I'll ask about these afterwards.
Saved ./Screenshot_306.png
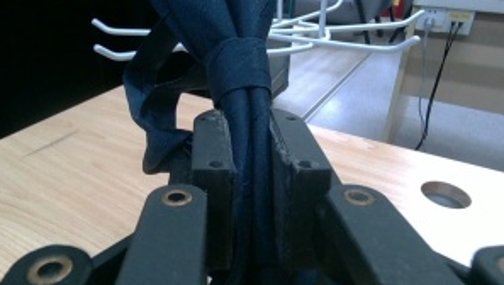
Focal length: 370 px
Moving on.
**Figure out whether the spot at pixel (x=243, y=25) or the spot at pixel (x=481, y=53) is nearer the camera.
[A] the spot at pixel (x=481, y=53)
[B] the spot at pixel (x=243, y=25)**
B

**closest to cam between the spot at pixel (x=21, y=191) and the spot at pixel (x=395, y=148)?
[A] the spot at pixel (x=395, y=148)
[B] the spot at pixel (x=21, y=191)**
B

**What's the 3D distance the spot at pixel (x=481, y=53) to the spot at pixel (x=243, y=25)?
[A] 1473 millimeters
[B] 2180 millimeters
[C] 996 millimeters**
A

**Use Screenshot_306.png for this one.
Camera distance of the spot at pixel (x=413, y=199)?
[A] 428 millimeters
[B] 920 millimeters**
A

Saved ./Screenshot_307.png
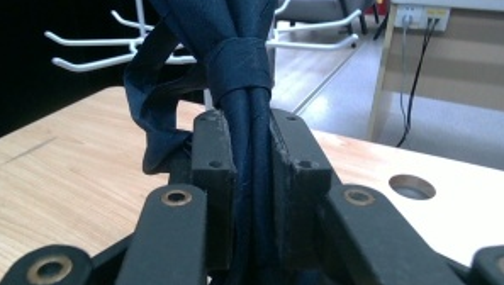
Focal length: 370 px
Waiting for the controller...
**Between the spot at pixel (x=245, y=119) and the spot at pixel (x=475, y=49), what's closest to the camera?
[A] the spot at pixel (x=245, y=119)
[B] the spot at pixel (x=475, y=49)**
A

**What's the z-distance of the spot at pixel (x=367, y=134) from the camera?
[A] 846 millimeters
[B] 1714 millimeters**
B

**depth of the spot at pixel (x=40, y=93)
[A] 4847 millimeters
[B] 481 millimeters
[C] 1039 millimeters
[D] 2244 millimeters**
C

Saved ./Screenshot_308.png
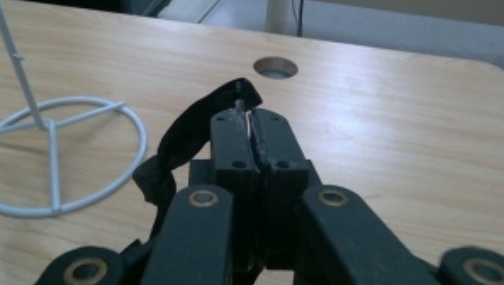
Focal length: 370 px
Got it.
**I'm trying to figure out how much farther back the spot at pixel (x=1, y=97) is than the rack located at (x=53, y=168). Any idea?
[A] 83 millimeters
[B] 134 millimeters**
A

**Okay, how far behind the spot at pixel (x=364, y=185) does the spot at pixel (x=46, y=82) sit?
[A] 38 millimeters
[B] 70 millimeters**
B

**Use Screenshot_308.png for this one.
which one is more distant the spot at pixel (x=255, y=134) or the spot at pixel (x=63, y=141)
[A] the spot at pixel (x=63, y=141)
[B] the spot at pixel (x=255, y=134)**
A

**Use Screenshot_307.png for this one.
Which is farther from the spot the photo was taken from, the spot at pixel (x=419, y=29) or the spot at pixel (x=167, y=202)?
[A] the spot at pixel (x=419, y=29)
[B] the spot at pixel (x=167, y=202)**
A

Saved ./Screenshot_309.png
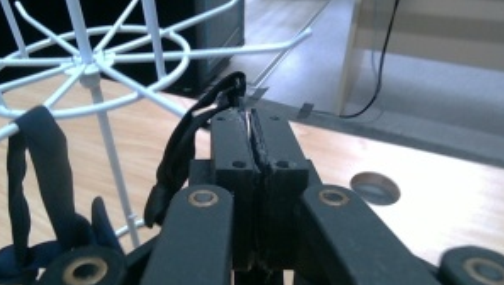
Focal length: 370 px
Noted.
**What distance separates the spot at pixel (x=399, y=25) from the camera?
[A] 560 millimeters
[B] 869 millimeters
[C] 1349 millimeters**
C

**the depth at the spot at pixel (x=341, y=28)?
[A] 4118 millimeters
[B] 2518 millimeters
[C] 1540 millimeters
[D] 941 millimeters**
B

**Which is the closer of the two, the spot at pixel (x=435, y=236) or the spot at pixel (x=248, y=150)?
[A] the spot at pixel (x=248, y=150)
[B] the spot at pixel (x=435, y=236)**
A

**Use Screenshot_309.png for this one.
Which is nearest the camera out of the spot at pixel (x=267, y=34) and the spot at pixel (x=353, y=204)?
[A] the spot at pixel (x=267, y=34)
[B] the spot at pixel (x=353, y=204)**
B

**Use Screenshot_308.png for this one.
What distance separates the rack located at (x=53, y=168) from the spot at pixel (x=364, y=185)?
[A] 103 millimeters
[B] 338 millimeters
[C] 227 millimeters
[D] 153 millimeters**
C

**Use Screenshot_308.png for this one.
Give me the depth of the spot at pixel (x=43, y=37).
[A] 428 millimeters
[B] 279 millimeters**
A

